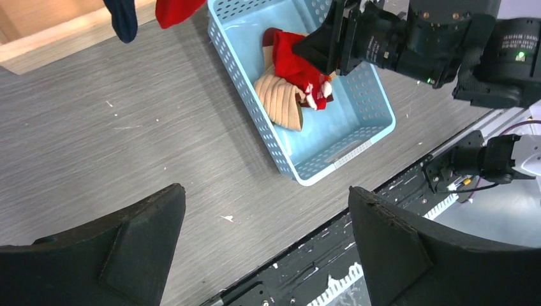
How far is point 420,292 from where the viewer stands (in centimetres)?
7.8

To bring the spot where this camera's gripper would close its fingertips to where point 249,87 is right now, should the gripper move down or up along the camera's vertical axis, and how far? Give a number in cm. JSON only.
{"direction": "up", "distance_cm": 10.9}

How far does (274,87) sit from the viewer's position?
1.360 feet

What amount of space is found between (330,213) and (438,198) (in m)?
0.28

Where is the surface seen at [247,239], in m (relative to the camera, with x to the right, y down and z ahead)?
(-0.038, 0.141, 0.460)

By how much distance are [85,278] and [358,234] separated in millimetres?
108

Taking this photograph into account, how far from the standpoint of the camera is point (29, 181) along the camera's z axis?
1.172ft

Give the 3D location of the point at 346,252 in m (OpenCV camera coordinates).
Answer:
(0.144, 0.186, 0.524)

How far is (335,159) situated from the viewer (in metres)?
0.43

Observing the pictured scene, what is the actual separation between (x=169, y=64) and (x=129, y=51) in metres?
0.06

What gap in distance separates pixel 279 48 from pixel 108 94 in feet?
0.83

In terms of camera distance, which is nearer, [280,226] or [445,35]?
[445,35]

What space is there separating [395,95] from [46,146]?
60.9 centimetres

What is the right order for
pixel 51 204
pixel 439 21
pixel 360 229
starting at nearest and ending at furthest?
pixel 360 229 < pixel 439 21 < pixel 51 204

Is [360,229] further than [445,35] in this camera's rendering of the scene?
No

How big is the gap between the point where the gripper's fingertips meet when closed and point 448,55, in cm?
24.4

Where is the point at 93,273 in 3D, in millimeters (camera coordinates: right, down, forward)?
(-46, 31, 71)

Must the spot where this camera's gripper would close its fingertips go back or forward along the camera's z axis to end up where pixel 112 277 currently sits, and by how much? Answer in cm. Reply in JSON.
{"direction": "back", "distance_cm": 6.9}

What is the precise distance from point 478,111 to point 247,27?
59.3cm

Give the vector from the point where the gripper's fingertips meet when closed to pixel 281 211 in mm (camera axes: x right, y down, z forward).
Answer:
(22, 82, 332)

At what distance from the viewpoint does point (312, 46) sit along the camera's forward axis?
0.38 m

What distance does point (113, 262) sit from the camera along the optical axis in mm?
81

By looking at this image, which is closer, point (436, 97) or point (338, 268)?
point (338, 268)

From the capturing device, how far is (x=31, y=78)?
0.36 m

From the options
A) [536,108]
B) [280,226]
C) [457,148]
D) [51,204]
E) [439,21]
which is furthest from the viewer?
[536,108]

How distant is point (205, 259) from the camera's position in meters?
0.44

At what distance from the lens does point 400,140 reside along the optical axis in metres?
0.58
